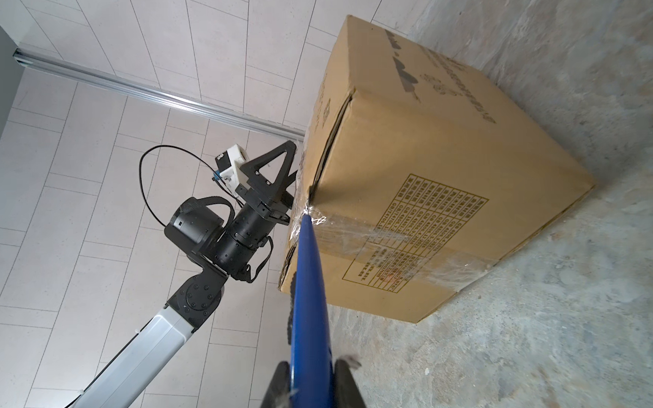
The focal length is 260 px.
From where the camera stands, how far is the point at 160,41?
0.652 m

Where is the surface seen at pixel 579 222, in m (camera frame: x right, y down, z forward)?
(0.196, 0.015, 0.214)

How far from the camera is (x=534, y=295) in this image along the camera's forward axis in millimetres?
228

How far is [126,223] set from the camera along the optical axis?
2.272ft

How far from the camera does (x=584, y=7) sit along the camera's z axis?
0.259 meters

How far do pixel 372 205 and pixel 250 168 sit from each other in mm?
204

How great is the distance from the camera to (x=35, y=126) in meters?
0.696

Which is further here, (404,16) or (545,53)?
(404,16)

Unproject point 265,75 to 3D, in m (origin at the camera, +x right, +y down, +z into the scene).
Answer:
(-0.172, -0.326, 0.730)

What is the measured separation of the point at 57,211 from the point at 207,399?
2.082 feet

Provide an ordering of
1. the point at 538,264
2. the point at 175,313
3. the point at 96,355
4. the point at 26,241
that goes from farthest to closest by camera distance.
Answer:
the point at 26,241 > the point at 96,355 > the point at 175,313 > the point at 538,264

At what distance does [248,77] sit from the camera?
2.414 ft

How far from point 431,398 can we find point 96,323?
786 millimetres

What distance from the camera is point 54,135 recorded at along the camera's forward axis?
70.4 centimetres

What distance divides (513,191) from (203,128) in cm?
86.9

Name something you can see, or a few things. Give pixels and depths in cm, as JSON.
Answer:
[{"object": "blue utility knife", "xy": [307, 299], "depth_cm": 9.4}]

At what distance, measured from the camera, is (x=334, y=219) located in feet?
0.671

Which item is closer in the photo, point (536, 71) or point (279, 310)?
point (536, 71)
